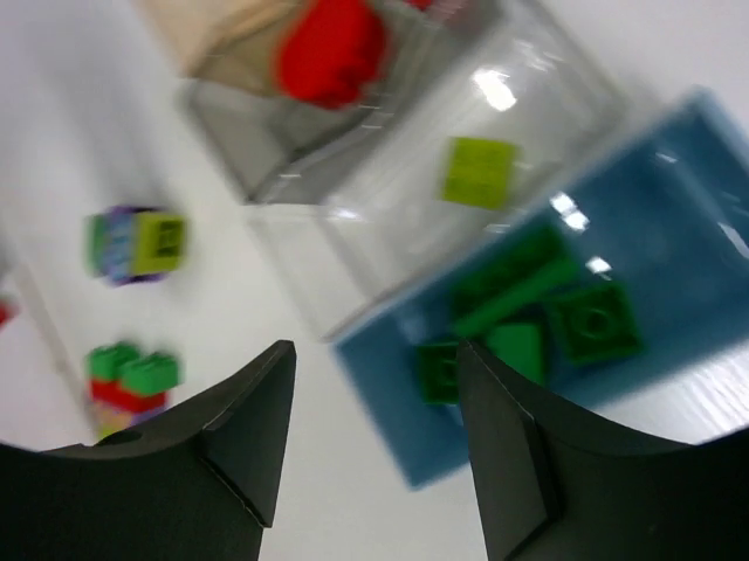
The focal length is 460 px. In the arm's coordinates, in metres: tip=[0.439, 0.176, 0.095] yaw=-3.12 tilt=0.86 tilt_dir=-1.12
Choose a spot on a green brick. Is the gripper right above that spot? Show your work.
Green brick: at (593, 324)
Where the gripper would land: (457, 311)
Gap right in the image ≈ 0.063 m
Gap up in the image ≈ -0.001 m
Image right, in the arm's axes = (cos(yaw), sin(yaw)) = (cos(-3.12), sin(-3.12)) = (-1.000, -0.022)
Image up, in the arm's axes = (-sin(yaw), cos(yaw)) = (0.022, -1.000)
Move = gap right * image right + gap up * image up = 0.063 * (-1.000, -0.022) + (-0.001) * (0.022, -1.000) = (-0.063, 0.000) m
Goal = tip + move = (0.439, 0.176) + (-0.063, 0.000) = (0.376, 0.176) m
Length of the move = sqrt((-0.063)^2 + 0.000^2) = 0.063 m
Lined up (within 0.02 m)? 0.063 >= 0.02, so no
